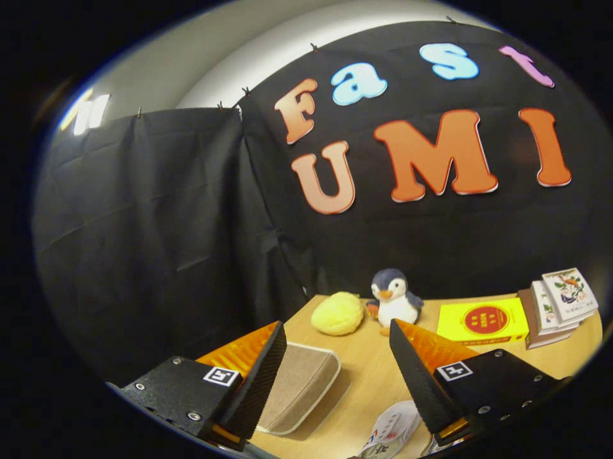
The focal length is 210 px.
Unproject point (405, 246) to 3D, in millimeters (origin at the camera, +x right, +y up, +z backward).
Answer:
(362, -70, -703)

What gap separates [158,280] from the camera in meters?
0.73

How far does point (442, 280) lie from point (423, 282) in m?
0.08

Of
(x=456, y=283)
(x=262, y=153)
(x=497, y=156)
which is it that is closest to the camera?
(x=497, y=156)

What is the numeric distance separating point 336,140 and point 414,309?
0.73 metres

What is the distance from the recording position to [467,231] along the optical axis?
0.52m

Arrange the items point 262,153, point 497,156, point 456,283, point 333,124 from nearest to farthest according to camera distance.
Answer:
point 497,156 < point 456,283 < point 333,124 < point 262,153

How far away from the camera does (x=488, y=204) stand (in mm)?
445

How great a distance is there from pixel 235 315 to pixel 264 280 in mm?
269

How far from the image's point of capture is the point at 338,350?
505 millimetres

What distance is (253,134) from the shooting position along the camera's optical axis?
3.504 ft

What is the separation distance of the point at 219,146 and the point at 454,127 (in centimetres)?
114.0

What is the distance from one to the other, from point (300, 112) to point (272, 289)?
1.02 meters

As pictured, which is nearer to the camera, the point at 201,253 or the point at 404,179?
the point at 404,179

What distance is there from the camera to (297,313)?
0.79 m

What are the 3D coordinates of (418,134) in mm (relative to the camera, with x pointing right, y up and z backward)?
(336, 348, -523)

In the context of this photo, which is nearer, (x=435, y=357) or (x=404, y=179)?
(x=435, y=357)

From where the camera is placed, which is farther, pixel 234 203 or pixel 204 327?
pixel 234 203

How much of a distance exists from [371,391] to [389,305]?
0.29 metres

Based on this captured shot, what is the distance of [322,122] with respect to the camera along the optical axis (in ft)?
2.46

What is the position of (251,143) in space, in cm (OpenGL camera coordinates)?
(-33.1, 57.1, -110.1)

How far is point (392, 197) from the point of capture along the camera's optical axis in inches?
26.57

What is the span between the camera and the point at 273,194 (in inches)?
44.01
